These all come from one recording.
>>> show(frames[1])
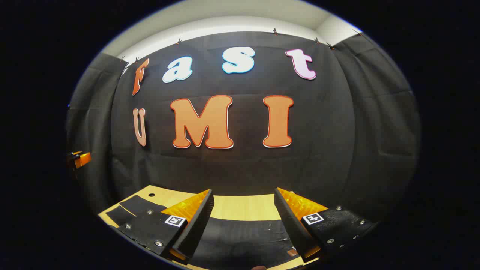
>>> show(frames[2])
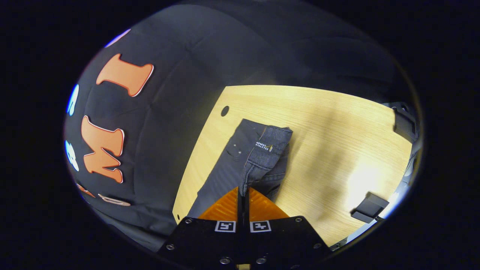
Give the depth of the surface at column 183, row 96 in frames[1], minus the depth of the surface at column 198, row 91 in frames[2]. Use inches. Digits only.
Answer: 4.5
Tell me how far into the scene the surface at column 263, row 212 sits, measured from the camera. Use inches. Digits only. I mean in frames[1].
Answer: 20.3
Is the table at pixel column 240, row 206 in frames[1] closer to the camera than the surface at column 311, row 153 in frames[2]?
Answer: nope
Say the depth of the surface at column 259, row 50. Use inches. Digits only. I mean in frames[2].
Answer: 17.2
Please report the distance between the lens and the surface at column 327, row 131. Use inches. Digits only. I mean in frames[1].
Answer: 24.1
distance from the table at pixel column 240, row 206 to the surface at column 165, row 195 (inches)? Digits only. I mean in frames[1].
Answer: 21.2
